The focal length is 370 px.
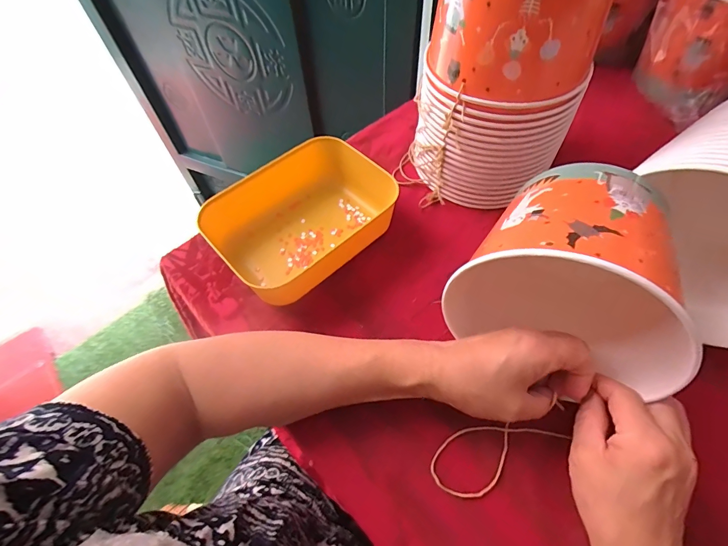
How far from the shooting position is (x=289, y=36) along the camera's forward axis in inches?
25.47

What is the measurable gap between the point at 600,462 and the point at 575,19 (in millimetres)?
329

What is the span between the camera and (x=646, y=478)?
23.4cm

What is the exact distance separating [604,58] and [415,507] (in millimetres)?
707

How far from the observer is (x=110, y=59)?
0.838 metres

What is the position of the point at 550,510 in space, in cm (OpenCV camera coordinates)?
(14.5, 18.5, 29.2)

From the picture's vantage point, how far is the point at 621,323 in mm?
280

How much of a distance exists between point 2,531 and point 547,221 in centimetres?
33.7

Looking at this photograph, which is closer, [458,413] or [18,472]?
[18,472]

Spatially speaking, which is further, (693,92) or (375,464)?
(693,92)

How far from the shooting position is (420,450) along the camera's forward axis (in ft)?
1.026

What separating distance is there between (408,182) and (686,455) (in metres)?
0.364

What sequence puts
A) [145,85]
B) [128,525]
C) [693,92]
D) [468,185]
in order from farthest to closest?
[145,85] → [693,92] → [468,185] → [128,525]

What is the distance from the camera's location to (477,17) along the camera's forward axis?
12.04 inches

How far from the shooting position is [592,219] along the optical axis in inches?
9.83

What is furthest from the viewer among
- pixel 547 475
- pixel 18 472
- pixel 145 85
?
pixel 145 85

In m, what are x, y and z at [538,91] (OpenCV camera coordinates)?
(0.157, -0.163, 0.336)

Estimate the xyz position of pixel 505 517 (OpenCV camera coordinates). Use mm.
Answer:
(109, 189, 289)

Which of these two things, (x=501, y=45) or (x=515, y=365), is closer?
(x=515, y=365)

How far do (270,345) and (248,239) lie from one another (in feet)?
0.553

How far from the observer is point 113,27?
0.815 metres

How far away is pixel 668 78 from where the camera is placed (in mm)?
514

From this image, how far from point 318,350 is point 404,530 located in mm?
153
